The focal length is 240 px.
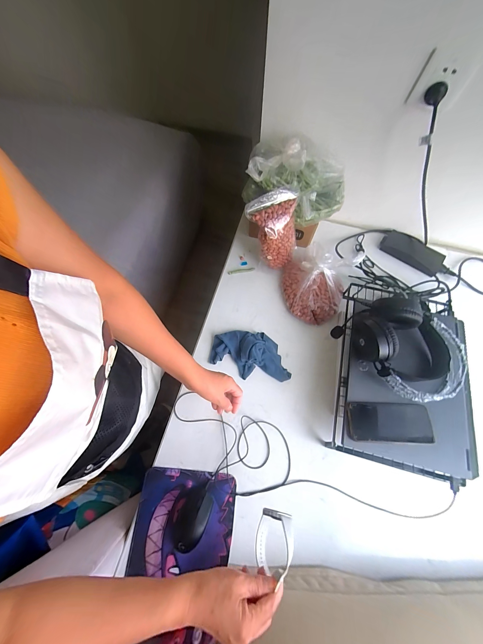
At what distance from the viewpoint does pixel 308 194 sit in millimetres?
647

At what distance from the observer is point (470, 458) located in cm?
47.3

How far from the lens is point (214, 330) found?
688 mm

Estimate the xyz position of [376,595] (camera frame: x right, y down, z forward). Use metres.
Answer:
(0.246, 0.499, 0.439)

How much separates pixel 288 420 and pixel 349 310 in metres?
0.378

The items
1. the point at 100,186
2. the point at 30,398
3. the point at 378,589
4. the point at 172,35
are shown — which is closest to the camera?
the point at 30,398

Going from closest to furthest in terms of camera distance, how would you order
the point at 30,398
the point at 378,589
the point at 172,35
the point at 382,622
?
the point at 30,398 → the point at 382,622 → the point at 378,589 → the point at 172,35

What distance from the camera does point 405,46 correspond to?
0.455 meters

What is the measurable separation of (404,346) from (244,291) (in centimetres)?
44.2

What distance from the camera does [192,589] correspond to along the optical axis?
304 mm

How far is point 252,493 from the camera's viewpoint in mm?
536

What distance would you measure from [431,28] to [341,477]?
86.5cm

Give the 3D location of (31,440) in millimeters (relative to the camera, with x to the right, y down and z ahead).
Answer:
(-170, 96, 195)

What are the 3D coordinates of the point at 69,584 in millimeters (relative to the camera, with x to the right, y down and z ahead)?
(-202, 309, 283)

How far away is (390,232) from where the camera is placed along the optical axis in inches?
31.73

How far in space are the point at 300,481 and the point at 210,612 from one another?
1.014 ft

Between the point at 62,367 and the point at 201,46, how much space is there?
0.799 m

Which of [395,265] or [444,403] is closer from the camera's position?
[444,403]

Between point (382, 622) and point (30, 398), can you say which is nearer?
point (30, 398)

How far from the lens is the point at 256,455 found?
569 mm

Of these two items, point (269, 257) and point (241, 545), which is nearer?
point (241, 545)

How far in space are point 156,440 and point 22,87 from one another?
1.597 metres

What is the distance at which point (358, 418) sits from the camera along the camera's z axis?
0.501 meters
